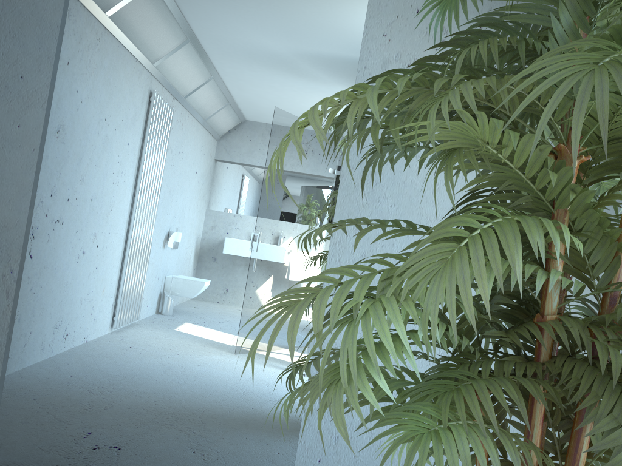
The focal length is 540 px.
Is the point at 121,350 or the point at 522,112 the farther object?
the point at 121,350

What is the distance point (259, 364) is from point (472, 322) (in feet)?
4.62

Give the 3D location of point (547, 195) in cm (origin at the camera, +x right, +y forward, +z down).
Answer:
(35, 80, -6)

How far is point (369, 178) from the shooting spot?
6.35 feet

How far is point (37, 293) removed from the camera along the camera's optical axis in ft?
6.45

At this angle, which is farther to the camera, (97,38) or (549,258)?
(97,38)

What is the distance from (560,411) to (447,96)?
1.65 feet

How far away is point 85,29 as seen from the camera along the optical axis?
198 cm

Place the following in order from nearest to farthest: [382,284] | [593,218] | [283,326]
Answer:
[382,284] < [593,218] < [283,326]

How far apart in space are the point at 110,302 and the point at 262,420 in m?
0.70

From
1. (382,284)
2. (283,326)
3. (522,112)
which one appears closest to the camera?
(382,284)

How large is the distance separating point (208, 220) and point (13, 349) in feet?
2.80

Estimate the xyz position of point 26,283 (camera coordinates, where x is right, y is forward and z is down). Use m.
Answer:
(-1.04, 1.96, 0.19)

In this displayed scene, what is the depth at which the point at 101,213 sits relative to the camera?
1966 millimetres

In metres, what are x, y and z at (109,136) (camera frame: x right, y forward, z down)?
(-0.74, 1.97, -0.35)

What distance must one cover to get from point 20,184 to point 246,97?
34.7 inches

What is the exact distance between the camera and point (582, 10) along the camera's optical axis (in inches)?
34.5

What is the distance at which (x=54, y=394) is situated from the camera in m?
1.95

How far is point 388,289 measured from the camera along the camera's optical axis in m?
0.72

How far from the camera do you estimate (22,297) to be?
1966mm

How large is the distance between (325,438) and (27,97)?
164 cm

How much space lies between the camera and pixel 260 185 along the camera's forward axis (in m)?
1.96

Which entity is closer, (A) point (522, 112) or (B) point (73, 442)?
(A) point (522, 112)
